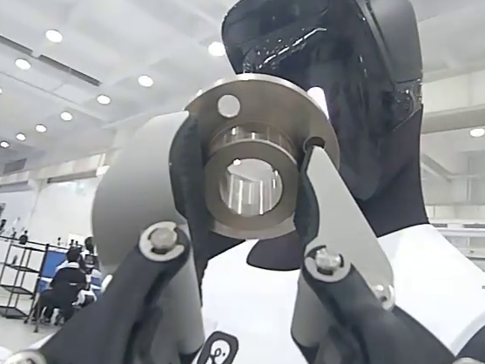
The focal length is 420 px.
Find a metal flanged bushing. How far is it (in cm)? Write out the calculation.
Pixel: (256, 125)
Endpoints: (251, 74), (283, 233)
Apparent span = √((283 - 251)² + (233 - 74)²) = 162 px
Physical span ≈ 5.3 cm
Distance from the camera = focal length · physical span / apparent span = 420 · 5.3 / 162 = 13.7 cm
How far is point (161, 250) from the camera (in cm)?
8.7
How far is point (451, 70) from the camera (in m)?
6.230
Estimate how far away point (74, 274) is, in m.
5.402
